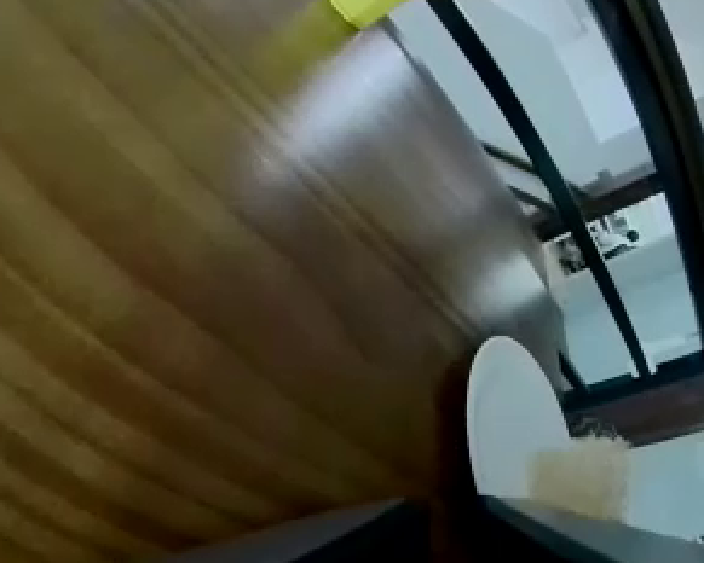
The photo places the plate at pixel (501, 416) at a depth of 18.8 centimeters.
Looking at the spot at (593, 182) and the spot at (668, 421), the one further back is the spot at (593, 182).
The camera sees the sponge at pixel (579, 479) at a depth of 10.9 centimeters.
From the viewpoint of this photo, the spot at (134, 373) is 8.7 centimeters away.
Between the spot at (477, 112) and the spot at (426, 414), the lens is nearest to the spot at (426, 414).
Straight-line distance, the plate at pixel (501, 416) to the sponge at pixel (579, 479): 7.9 centimeters.
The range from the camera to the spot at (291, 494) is 9.9 centimeters.
